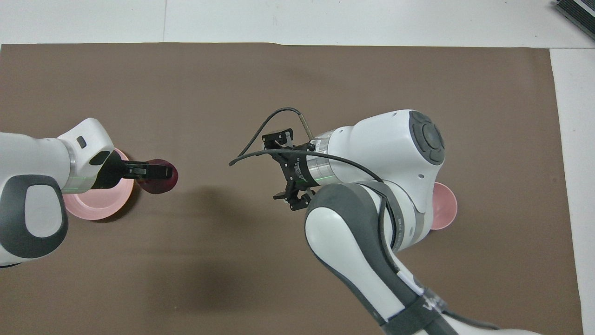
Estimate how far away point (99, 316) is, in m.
0.815
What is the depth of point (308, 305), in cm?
82.9
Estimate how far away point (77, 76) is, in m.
0.918
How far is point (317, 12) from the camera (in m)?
0.957
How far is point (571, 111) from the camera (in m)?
0.909
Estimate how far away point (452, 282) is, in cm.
84.5
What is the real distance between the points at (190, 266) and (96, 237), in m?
0.259
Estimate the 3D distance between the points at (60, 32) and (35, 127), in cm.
29.2
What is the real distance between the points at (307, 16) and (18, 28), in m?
0.854
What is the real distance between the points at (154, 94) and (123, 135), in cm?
14.4
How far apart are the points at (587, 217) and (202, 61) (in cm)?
115.6
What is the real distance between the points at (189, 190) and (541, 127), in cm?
99.9
